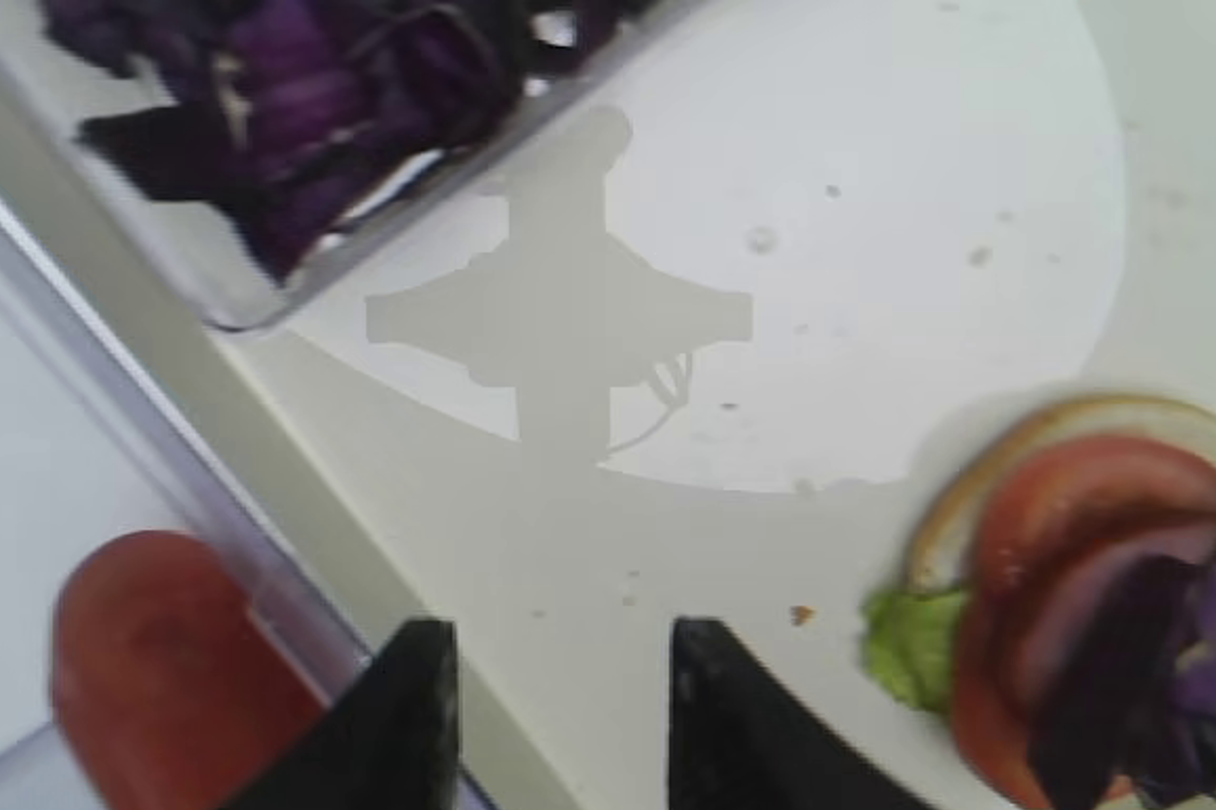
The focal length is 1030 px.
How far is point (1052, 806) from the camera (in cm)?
22.3
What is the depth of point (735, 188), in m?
0.23
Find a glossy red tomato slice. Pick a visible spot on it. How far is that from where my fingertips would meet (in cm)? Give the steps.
Where the fingertips would meet: pixel (566, 694), depth: about 12.1 cm
Glossy red tomato slice: pixel (173, 699), depth: about 20.5 cm
Forward = object depth - fingertip depth = 20.5 - 12.1 = 8.4 cm
Right of the fingertips: about -7.7 cm
Down from the fingertips: about 2.0 cm
Distance = sqrt(forward^2 + right^2 + down^2) = sqrt(8.4^2 + (-7.7)^2 + 2.0^2) = 11.6 cm
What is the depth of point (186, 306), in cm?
23.2
